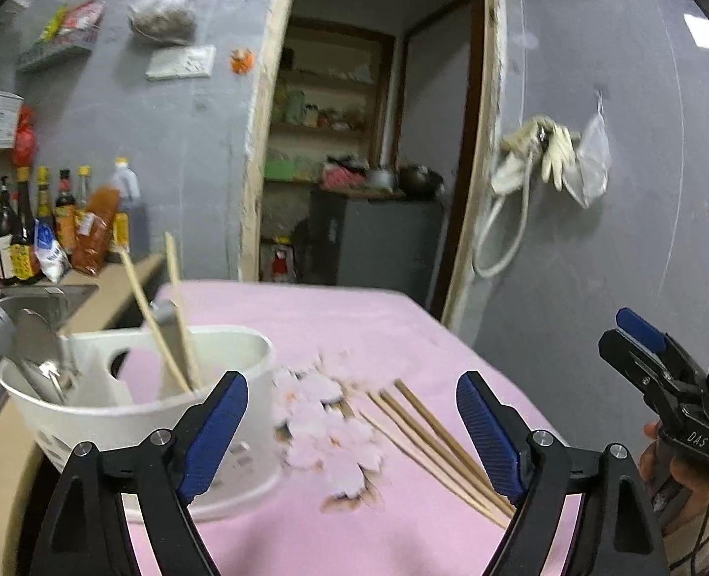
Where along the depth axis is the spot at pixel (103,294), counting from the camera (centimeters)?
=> 42.0 cm
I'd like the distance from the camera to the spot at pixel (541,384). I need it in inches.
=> 30.9 in
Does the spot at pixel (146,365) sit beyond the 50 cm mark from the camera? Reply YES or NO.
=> NO
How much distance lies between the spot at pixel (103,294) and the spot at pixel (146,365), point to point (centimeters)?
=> 27.0 cm
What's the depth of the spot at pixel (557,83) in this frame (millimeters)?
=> 637 mm
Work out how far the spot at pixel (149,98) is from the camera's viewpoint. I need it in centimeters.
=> 50.7 cm
